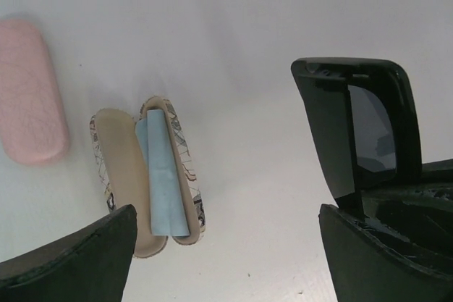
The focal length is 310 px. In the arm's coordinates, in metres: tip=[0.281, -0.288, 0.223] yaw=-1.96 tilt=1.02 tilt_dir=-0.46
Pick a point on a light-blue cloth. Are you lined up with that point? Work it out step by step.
Light-blue cloth: pixel (158, 178)
Spot straight below the gripper: (210, 215)
Gap right in the image ≈ -0.057 m
Gap up in the image ≈ 0.039 m
Image right, in the arm's axes = (cos(yaw), sin(yaw)) = (cos(-1.96), sin(-1.96)) = (-0.379, -0.925)
Image up, in the arm's axes = (-sin(yaw), cos(yaw)) = (0.925, -0.379)
Move = gap right × image right + gap up × image up = -0.057 × (-0.379, -0.925) + 0.039 × (0.925, -0.379) = (0.058, 0.038) m
Goal = tip + move = (0.281, -0.288) + (0.058, 0.038) = (0.339, -0.250) m
Length of the move = √(0.058² + 0.038²) = 0.069 m
Lined up (within 0.02 m)? 0.069 ≥ 0.02, so no
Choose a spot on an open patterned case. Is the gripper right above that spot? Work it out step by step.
Open patterned case: pixel (118, 174)
Spot straight below the gripper: (210, 215)
Gap right in the image ≈ -0.095 m
Gap up in the image ≈ 0.041 m
Image right, in the arm's axes = (cos(yaw), sin(yaw)) = (cos(-1.96), sin(-1.96)) = (-0.379, -0.925)
Image up, in the arm's axes = (-sin(yaw), cos(yaw)) = (0.925, -0.379)
Move = gap right × image right + gap up × image up = -0.095 × (-0.379, -0.925) + 0.041 × (0.925, -0.379) = (0.074, 0.072) m
Goal = tip + move = (0.281, -0.288) + (0.074, 0.072) = (0.355, -0.216) m
Length of the move = √(0.074² + 0.072²) = 0.103 m
Lined up (within 0.02 m)? 0.103 ≥ 0.02, so no
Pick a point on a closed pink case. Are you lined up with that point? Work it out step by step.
Closed pink case: pixel (23, 90)
Spot straight below the gripper: (210, 215)
Gap right in the image ≈ -0.193 m
Gap up in the image ≈ 0.126 m
Image right, in the arm's axes = (cos(yaw), sin(yaw)) = (cos(-1.96), sin(-1.96)) = (-0.379, -0.925)
Image up, in the arm's axes = (-sin(yaw), cos(yaw)) = (0.925, -0.379)
Move = gap right × image right + gap up × image up = -0.193 × (-0.379, -0.925) + 0.126 × (0.925, -0.379) = (0.190, 0.131) m
Goal = tip + move = (0.281, -0.288) + (0.190, 0.131) = (0.471, -0.157) m
Length of the move = √(0.190² + 0.131²) = 0.231 m
Lined up (within 0.02 m)? 0.231 ≥ 0.02, so no
